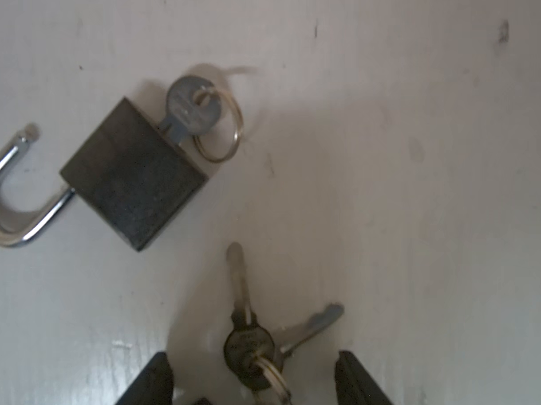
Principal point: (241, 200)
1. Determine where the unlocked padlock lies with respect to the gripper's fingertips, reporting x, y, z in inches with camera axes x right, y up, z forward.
(-1.3, 2.3, -0.5)
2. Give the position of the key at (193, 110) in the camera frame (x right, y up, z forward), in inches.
(-0.7, 1.0, 3.5)
